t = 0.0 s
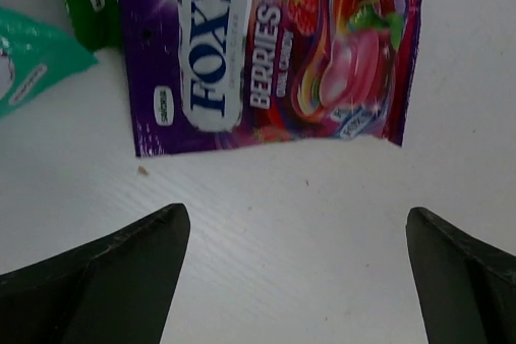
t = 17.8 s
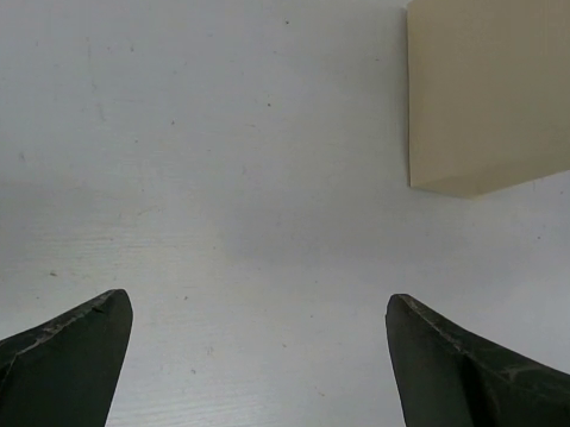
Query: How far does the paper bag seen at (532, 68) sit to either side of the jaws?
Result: About 8.6 inches to the right.
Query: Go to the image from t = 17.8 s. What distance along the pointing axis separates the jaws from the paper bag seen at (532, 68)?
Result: Something like 11.0 inches.
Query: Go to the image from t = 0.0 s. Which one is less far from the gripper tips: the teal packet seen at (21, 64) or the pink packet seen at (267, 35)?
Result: That's the pink packet.
